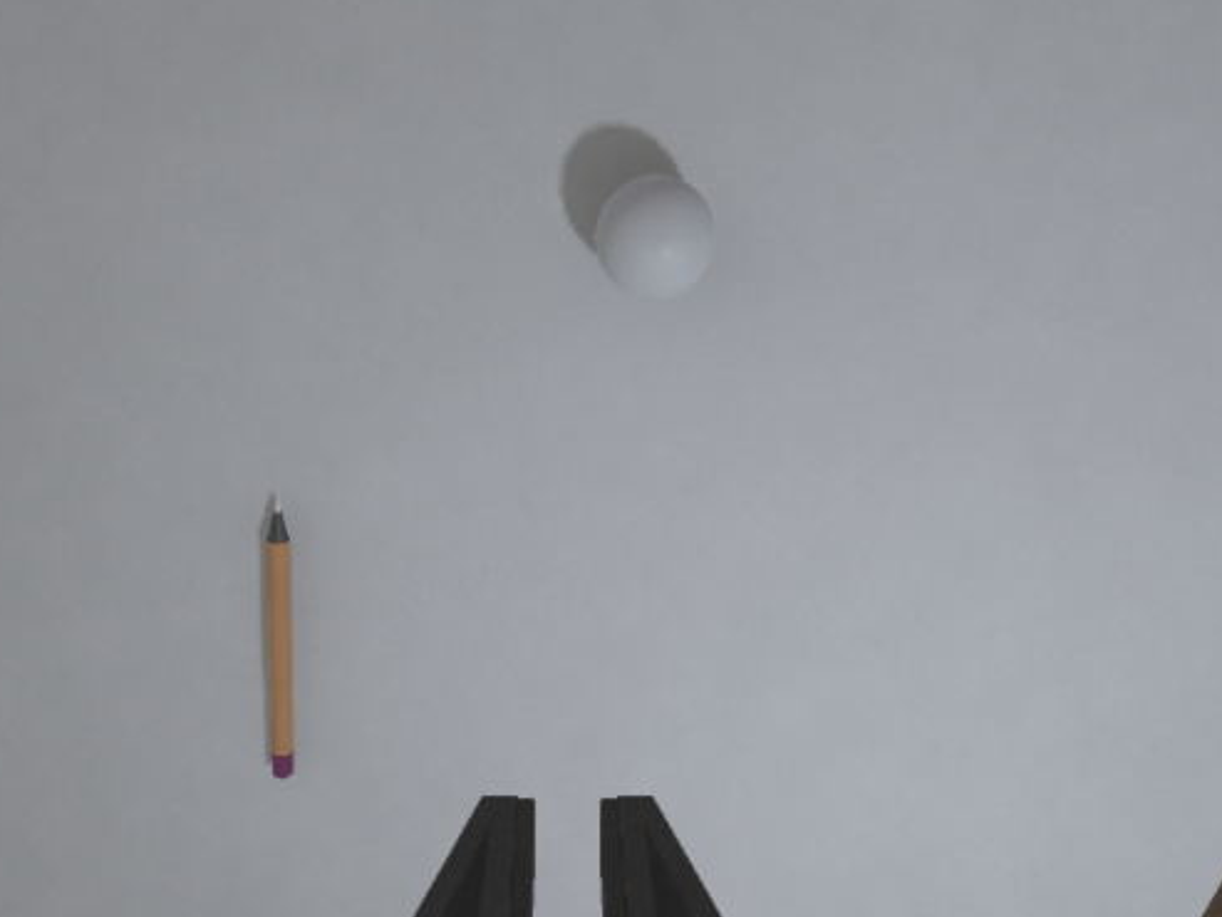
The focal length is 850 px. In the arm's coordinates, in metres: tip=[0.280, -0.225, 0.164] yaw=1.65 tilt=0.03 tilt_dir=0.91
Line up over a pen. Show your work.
Pen: pixel (281, 645)
Where the gripper would land: (552, 341)
Error right in the image: about -0.124 m
Error up in the image: about -0.136 m
Image right, in the arm's axes = (cos(yaw), sin(yaw)) = (cos(1.65), sin(1.65)) = (-0.079, 0.997)
Image up, in the arm's axes = (-sin(yaw), cos(yaw)) = (-0.997, -0.079)
Move = error right * image right + error up * image up = -0.124 * (-0.079, 0.997) + (-0.136) * (-0.997, -0.079) = (0.145, -0.113) m
Target = tip + move = (0.280, -0.225) + (0.145, -0.113) = (0.425, -0.338) m
Length of the move = sqrt(0.145^2 + (-0.113)^2) = 0.184 m
Lined up before moving (within 0.02 m)? 0.184 >= 0.02, so no
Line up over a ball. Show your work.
Ball: pixel (655, 236)
Where the gripper would land: (552, 341)
Error right in the image: about 0.036 m
Error up in the image: about 0.045 m
Image right, in the arm's axes = (cos(yaw), sin(yaw)) = (cos(1.65), sin(1.65)) = (-0.079, 0.997)
Image up, in the arm's axes = (-sin(yaw), cos(yaw)) = (-0.997, -0.079)
Move = error right * image right + error up * image up = 0.036 * (-0.079, 0.997) + 0.045 * (-0.997, -0.079) = (-0.048, 0.032) m
Target = tip + move = (0.280, -0.225) + (-0.048, 0.032) = (0.232, -0.193) m
Length of the move = sqrt((-0.048)^2 + 0.032^2) = 0.058 m
Lined up before moving (within 0.02 m)? 0.058 >= 0.02, so no
